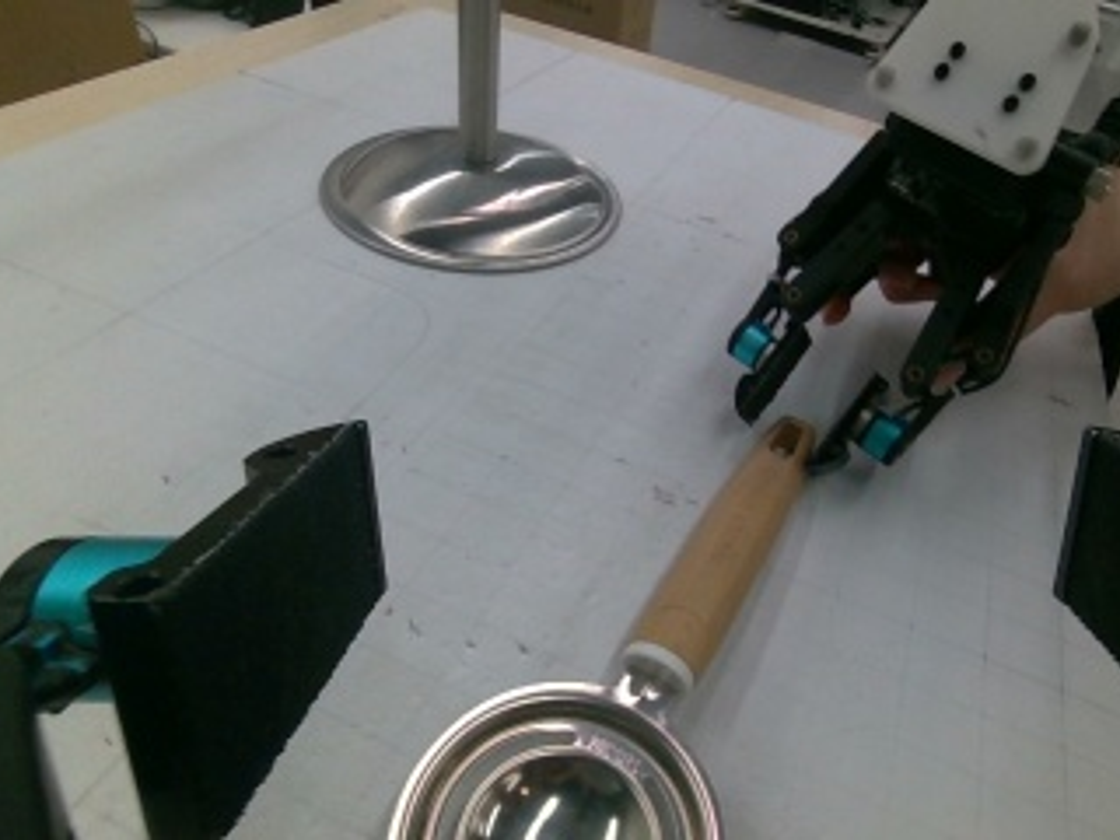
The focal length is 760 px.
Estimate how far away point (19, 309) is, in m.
0.277
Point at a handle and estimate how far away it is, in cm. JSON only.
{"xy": [701, 586], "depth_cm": 21.5}
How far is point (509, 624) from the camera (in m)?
0.217
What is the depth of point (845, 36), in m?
2.722
